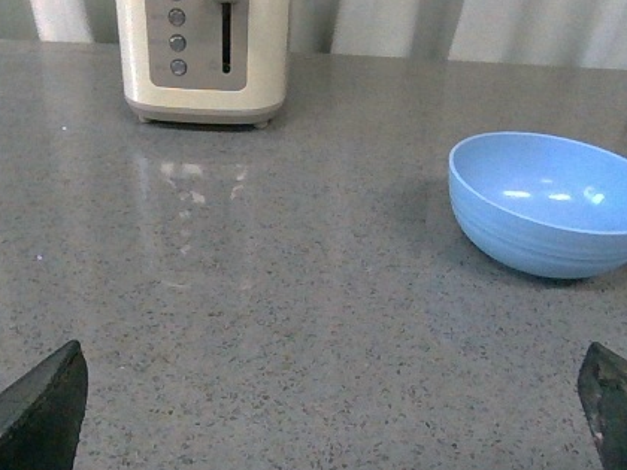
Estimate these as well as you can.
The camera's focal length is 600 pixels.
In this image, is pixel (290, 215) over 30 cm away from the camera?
yes

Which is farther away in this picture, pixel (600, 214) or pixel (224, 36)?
pixel (224, 36)

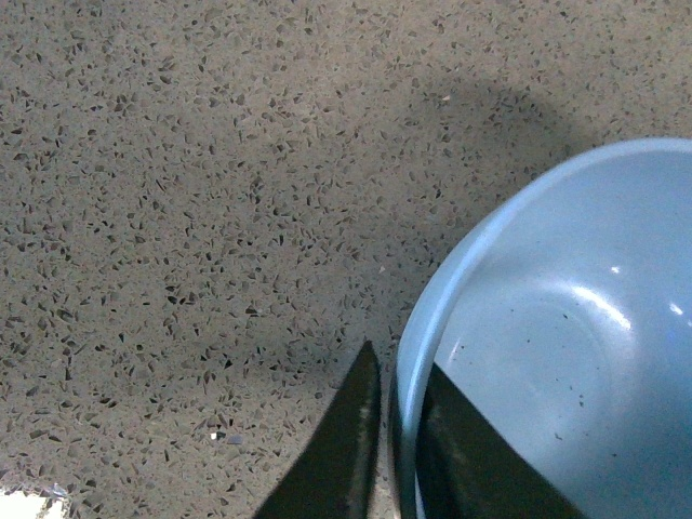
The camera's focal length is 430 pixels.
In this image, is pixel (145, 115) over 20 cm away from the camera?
no

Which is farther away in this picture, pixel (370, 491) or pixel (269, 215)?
pixel (269, 215)

